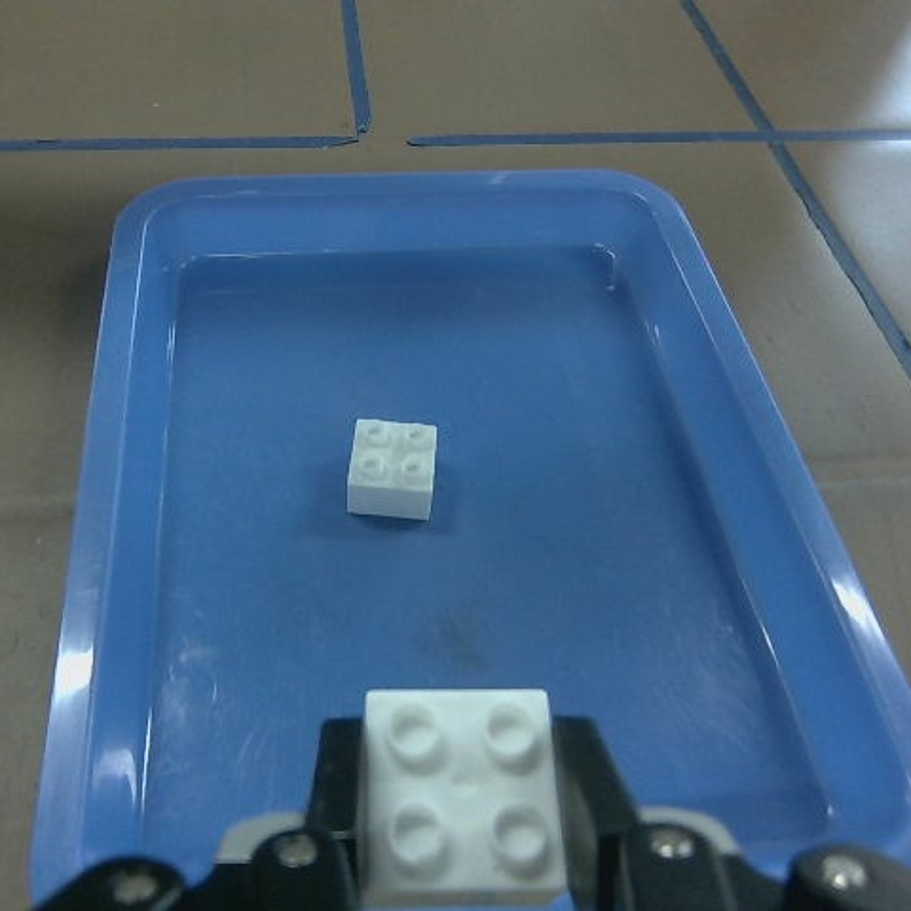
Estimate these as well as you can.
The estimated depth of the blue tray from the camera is 13.3 in.
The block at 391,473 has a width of 1.3 in.
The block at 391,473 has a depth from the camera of 13.1 in.
